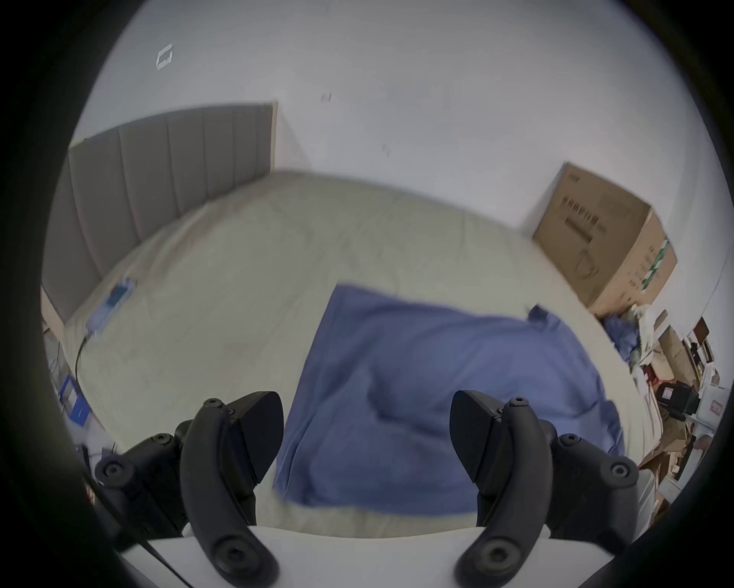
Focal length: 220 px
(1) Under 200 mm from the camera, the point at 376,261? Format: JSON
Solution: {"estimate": false}
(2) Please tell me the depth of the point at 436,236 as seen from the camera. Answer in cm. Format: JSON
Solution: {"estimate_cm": 62.4}
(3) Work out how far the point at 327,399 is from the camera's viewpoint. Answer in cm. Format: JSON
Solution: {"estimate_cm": 23.8}
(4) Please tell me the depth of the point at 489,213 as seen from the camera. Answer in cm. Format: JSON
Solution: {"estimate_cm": 98.9}
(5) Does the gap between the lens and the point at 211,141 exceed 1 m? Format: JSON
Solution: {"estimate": false}
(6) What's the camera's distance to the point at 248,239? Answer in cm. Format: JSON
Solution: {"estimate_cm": 44.5}
